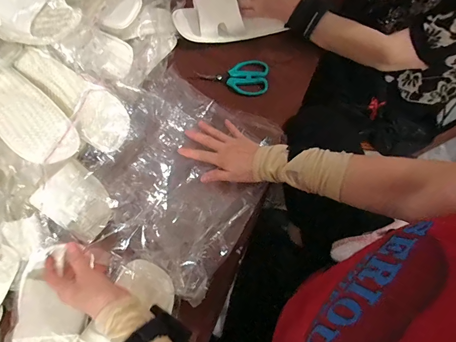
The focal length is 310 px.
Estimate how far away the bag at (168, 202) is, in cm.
55.8
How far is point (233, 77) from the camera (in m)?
0.65
